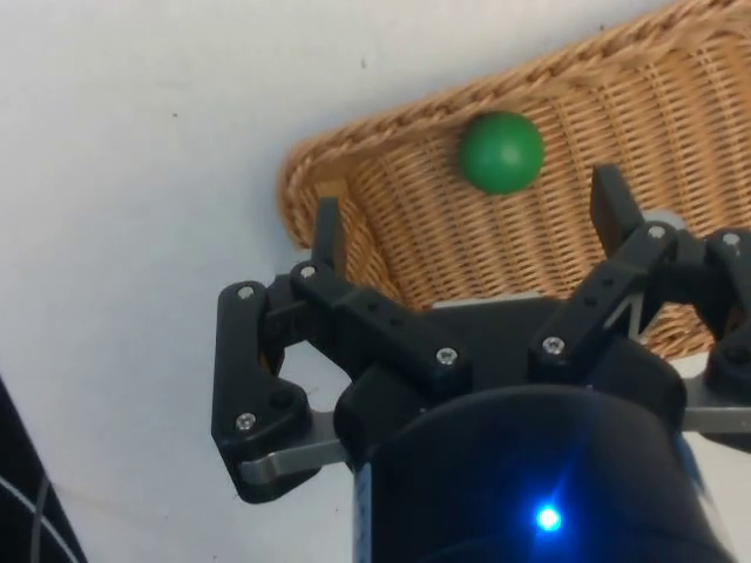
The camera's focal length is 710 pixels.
true width of the ball at (499, 153): 4.4 centimetres
the ball at (499, 153) camera depth: 36.0 centimetres
